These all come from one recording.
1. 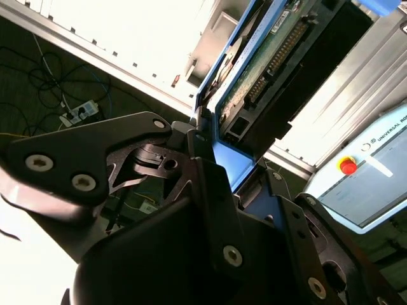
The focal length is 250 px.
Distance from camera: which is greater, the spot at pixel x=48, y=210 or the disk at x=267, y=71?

the disk at x=267, y=71

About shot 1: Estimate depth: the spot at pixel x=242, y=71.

0.148 meters

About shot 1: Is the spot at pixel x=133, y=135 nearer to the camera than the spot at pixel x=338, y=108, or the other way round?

the spot at pixel x=133, y=135

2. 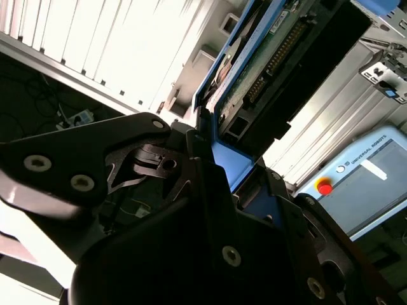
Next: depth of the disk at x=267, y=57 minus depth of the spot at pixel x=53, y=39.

-0.327 meters

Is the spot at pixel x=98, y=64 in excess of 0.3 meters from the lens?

yep

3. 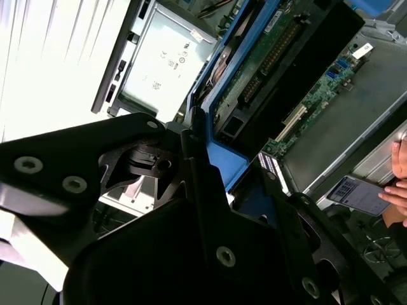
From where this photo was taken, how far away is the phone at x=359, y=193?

0.593 meters

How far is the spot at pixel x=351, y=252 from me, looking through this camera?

0.099 meters

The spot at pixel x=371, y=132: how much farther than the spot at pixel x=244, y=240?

0.258 meters

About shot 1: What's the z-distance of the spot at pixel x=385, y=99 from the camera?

0.477 meters

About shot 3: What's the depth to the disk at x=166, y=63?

0.306 meters

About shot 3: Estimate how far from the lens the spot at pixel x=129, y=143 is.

0.096 meters

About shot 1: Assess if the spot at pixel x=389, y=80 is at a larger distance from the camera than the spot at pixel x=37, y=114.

nope

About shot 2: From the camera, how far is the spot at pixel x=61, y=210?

0.064 meters

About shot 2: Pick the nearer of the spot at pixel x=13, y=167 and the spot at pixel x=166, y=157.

the spot at pixel x=13, y=167

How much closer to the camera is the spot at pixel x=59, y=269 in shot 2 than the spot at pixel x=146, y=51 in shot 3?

0.232 meters

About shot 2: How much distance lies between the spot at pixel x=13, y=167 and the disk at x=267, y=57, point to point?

0.110 meters

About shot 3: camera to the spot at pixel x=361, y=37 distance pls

0.394 meters

